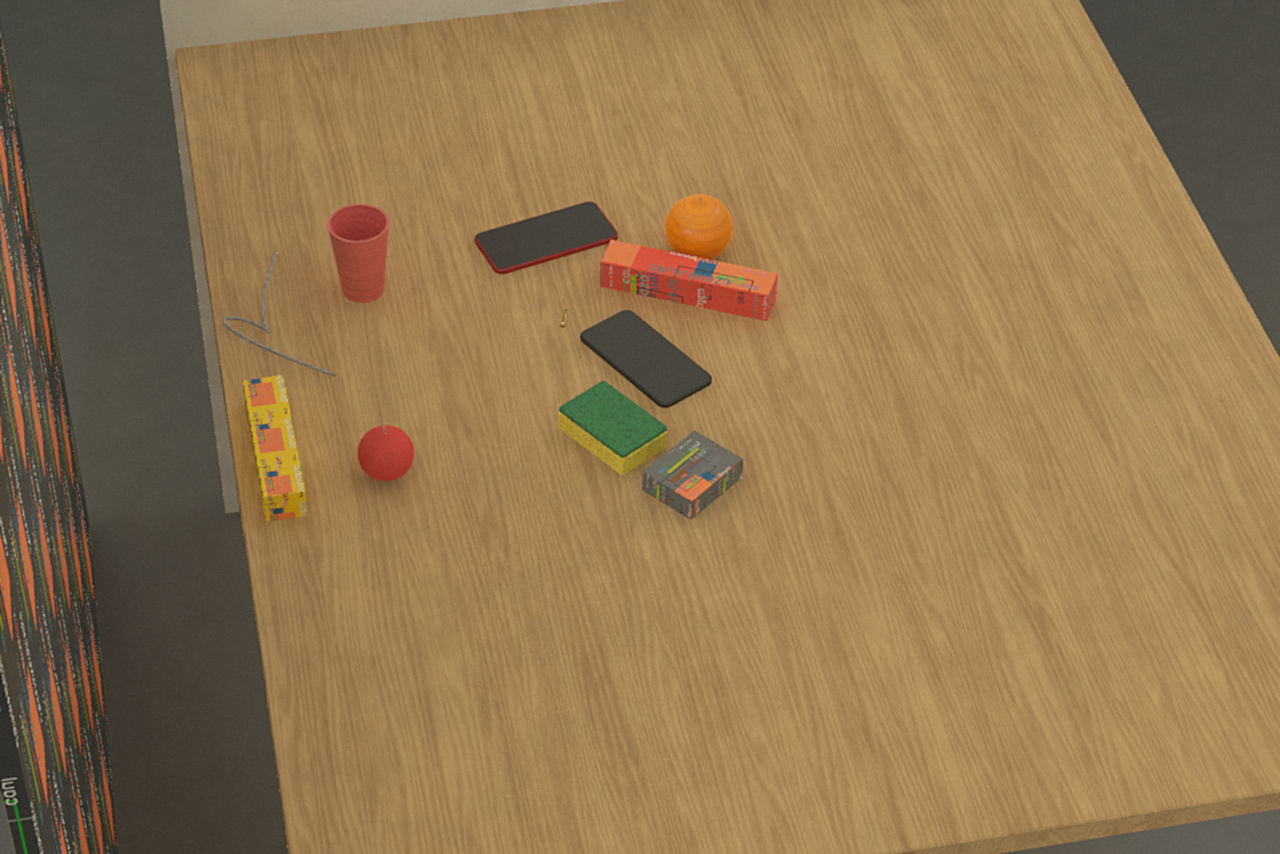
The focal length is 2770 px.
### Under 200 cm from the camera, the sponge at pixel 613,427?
No

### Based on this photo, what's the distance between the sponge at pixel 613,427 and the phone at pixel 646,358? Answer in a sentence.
The segment joining the sponge at pixel 613,427 and the phone at pixel 646,358 has a length of 14 cm.

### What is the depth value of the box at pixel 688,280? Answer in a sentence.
The camera sees the box at pixel 688,280 at a depth of 313 cm.

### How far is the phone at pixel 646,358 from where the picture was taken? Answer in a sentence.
The estimated depth of the phone at pixel 646,358 from the camera is 308 cm.

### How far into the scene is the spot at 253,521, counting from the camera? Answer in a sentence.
From the lens, the spot at 253,521 is about 289 cm away.

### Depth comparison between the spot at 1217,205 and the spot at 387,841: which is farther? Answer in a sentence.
Of the spot at 1217,205 and the spot at 387,841, the one farther from the camera is the spot at 1217,205.

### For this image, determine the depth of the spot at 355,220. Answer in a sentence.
The distance between the lens and the spot at 355,220 is 314 cm.

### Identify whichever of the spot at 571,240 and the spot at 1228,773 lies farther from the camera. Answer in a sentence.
Looking at the spot at 571,240 and the spot at 1228,773, the one further back is the spot at 571,240.

